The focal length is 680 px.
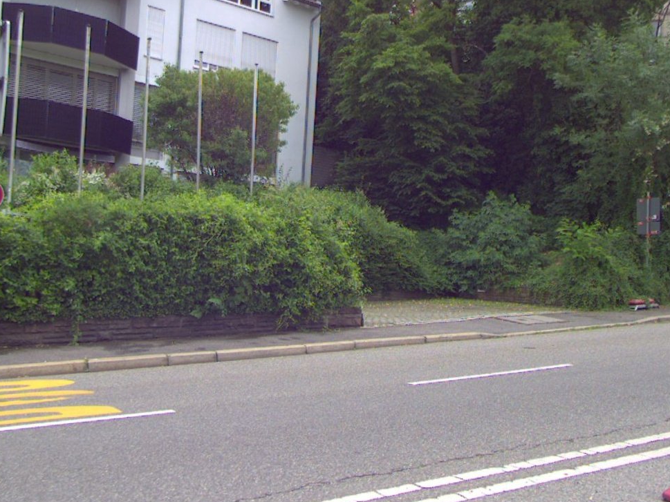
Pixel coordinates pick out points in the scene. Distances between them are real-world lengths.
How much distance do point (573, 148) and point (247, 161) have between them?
12.6 metres

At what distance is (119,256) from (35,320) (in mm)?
1650

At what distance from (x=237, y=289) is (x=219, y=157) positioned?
6930mm

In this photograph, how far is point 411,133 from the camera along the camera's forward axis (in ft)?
80.5

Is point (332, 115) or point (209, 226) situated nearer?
point (209, 226)

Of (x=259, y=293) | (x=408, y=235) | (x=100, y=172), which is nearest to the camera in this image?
(x=259, y=293)

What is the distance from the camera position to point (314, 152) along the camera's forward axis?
32950 mm

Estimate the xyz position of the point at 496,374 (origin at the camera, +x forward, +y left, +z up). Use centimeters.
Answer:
(863, -192, -144)

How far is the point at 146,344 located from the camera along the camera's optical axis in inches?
389

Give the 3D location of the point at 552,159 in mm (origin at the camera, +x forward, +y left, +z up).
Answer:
(25136, -7521, 3072)

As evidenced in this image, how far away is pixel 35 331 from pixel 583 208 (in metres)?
19.8

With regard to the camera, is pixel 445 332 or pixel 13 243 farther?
pixel 445 332

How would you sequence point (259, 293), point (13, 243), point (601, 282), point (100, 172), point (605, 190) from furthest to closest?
1. point (605, 190)
2. point (601, 282)
3. point (100, 172)
4. point (259, 293)
5. point (13, 243)

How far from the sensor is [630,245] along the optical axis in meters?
22.1

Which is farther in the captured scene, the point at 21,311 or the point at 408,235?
the point at 408,235

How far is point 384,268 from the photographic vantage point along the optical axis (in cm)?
2091

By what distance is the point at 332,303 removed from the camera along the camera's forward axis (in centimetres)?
1353

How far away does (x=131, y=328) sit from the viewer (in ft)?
36.0

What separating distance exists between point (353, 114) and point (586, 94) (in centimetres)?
983

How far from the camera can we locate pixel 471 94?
83.6ft

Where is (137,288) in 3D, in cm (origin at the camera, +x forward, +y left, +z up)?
(1093, 327, -60)

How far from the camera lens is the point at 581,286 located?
1901 centimetres

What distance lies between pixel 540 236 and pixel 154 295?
1642cm
